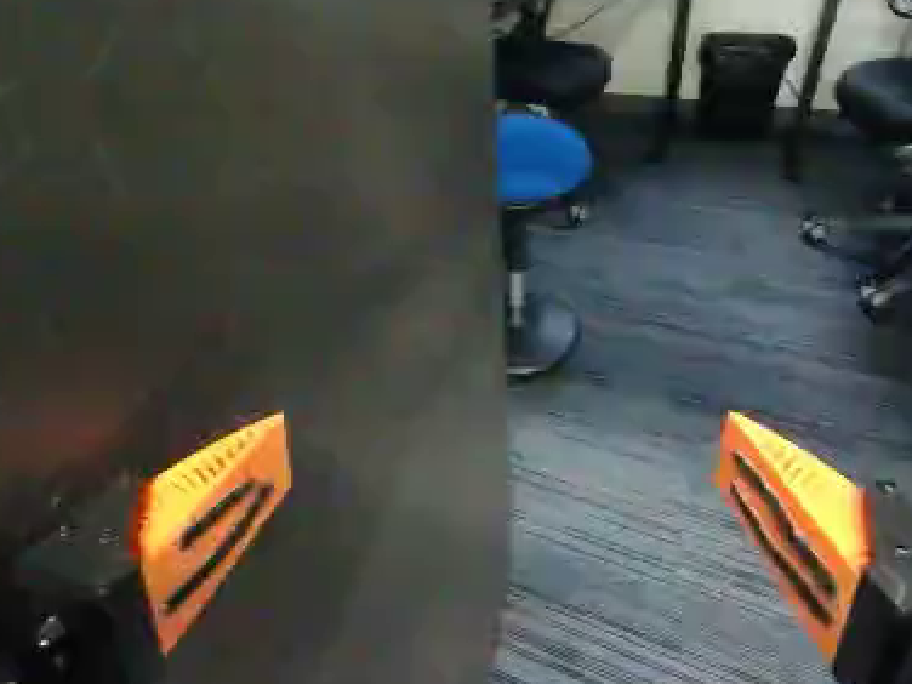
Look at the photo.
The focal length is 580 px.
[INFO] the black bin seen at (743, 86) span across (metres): 0.33
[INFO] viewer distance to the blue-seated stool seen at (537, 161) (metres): 1.18
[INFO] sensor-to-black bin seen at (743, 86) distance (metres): 2.48
